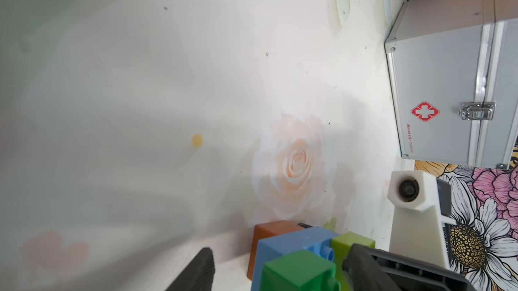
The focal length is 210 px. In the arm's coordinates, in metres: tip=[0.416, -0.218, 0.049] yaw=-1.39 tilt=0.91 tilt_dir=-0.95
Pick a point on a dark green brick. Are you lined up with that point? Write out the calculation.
Dark green brick: pixel (296, 284)
Where the gripper would land if lowered straight down: (227, 226)
Offset right in the image ≈ -0.009 m, ignoring height (the point only appears right of the landing spot because of the viewpoint)
Offset up in the image ≈ 0.002 m
Image right, in the arm's axes = (cos(yaw), sin(yaw)) = (cos(-1.39), sin(-1.39)) = (0.180, -0.984)
Image up, in the arm's axes = (-sin(yaw), cos(yaw)) = (0.984, 0.180)
Move = offset right · image right + offset up · image up = -0.009 · (0.180, -0.984) + 0.002 · (0.984, 0.180) = (0.000, 0.009) m
Target = tip + move = (0.416, -0.218) + (0.000, 0.009) = (0.416, -0.209) m
Distance to move = √(0.000² + 0.009²) = 0.009 m
Lined up (within 0.02 m)? 0.009 < 0.02, so yes
